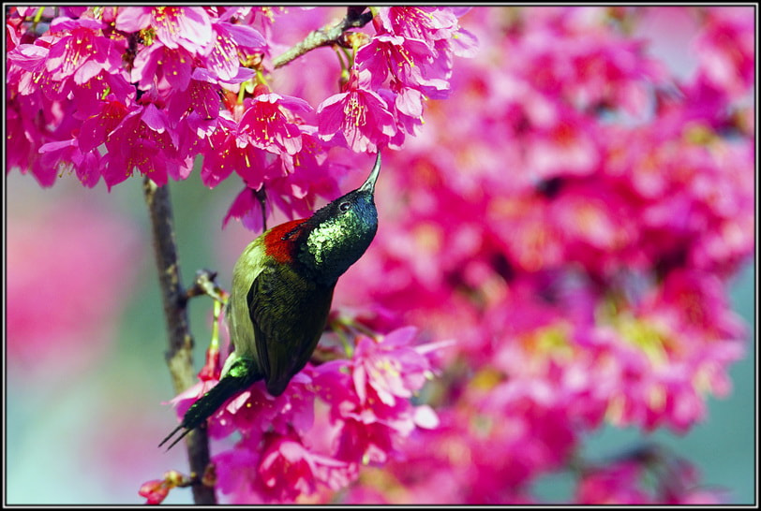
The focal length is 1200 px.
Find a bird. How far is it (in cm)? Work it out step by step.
Position in the image: (285, 297)
Edge pixels: (170, 448), (378, 153)
Size in pixels = √((378 - 170)² + (448 - 153)²) = 361 px
Physical size ≈ 10.1 cm
Depth = focal length · physical size / size in pixels = 1200 · 10.1 / 361 = 33.6 cm
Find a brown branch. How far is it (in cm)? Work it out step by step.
Position in the image: (176, 326)
Edge pixels: (154, 182), (204, 503)
Size in pixels = √((204 - 154)² + (503 - 182)²) = 325 px
Physical size ≈ 9.5 cm
Depth = focal length · physical size / size in pixels = 1200 · 9.5 / 325 = 35.1 cm
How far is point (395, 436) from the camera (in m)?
0.361
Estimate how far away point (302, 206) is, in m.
0.340
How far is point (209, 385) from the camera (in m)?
0.335
